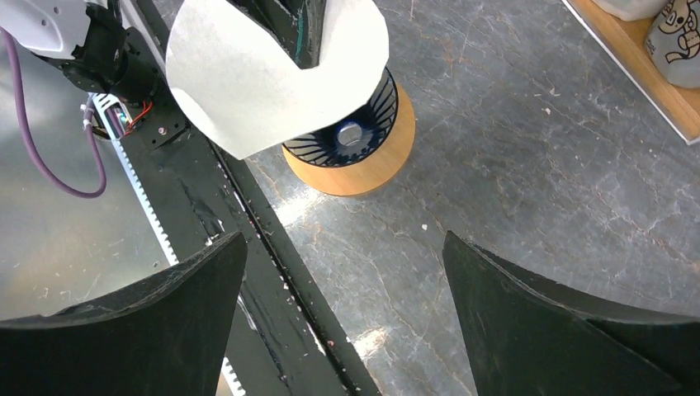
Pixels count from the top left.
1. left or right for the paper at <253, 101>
left
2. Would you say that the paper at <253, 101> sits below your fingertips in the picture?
no
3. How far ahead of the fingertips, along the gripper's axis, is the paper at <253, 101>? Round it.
0.07 m
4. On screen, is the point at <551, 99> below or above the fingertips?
above
